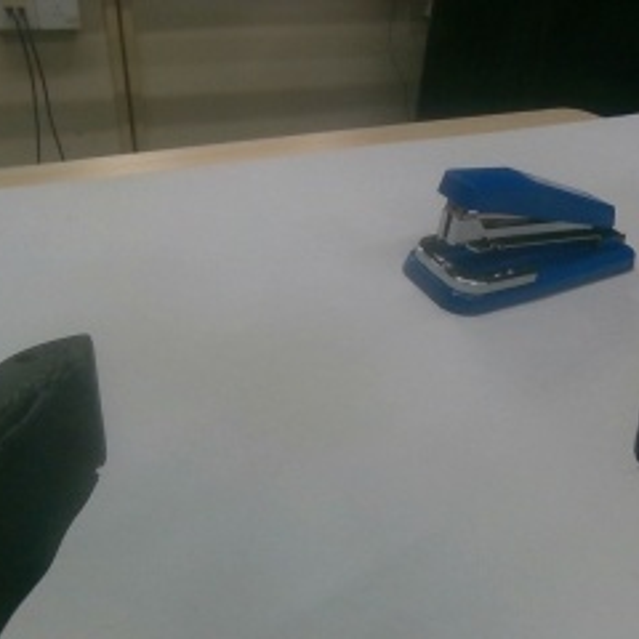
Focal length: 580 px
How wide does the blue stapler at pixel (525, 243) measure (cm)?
6.6 centimetres
